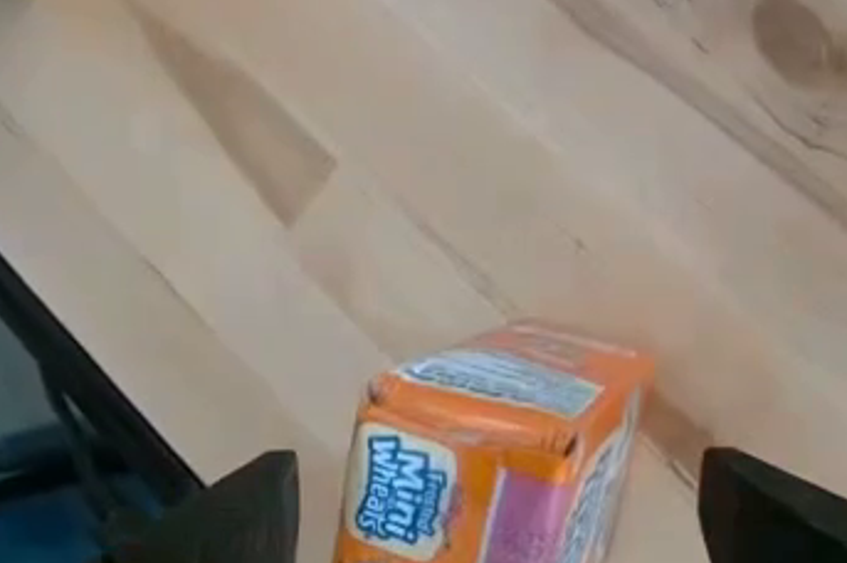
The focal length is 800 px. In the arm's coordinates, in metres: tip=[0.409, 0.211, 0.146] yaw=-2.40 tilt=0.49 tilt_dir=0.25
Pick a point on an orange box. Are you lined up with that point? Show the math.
Orange box: pixel (497, 425)
Where the gripper would land: (578, 428)
Gap right in the image ~ -0.013 m
Gap up in the image ~ -0.001 m
Image right, in the arm's axes = (cos(yaw), sin(yaw)) = (cos(-2.40), sin(-2.40)) = (-0.737, -0.675)
Image up, in the arm's axes = (-sin(yaw), cos(yaw)) = (0.675, -0.737)
Move = gap right * image right + gap up * image up = -0.013 * (-0.737, -0.675) + (-0.001) * (0.675, -0.737) = (0.009, 0.010) m
Goal = tip + move = (0.409, 0.211) + (0.009, 0.010) = (0.418, 0.221) m
Distance to move = sqrt(0.009**2 + 0.010**2) = 0.013 m
Lined up (within 0.02 m)? 0.013 < 0.02, so yes
